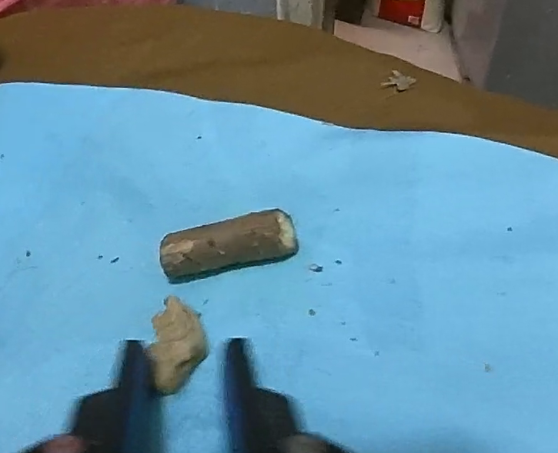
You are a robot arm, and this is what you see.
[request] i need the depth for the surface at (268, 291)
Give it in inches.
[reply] 5.3 inches.
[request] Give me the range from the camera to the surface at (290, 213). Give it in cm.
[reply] 14.9 centimeters.
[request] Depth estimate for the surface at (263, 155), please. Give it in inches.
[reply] 6.4 inches.
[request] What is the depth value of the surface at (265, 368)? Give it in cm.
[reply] 11.7 centimeters.
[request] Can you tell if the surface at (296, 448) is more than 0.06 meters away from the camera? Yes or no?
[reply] Yes.
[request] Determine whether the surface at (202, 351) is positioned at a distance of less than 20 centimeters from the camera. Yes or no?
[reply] Yes.
